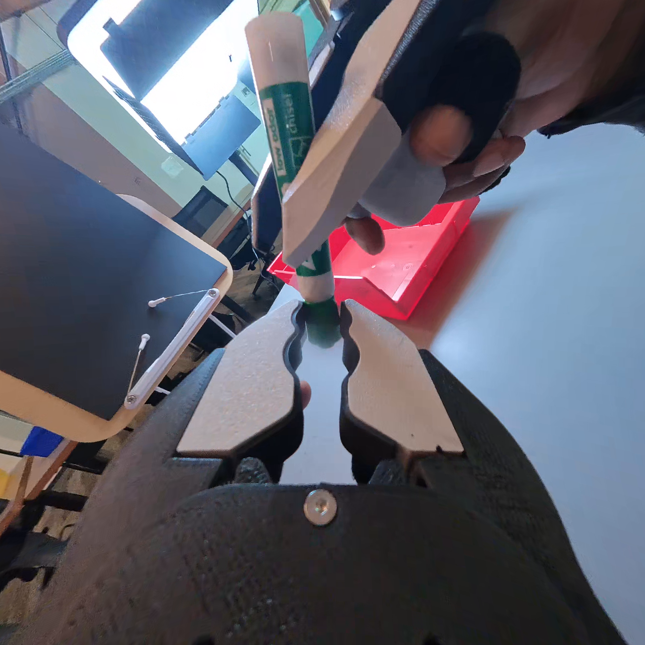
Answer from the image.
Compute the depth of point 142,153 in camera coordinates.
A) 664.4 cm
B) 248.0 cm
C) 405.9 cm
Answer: C)
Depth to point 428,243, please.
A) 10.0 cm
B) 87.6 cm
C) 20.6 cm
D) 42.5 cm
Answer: D)
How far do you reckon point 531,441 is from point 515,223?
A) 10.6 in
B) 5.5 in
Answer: A)
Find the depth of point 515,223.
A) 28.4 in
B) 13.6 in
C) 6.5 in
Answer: B)
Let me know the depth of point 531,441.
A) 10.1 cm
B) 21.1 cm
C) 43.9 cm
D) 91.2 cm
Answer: B)
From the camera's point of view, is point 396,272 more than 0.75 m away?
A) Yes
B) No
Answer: B)
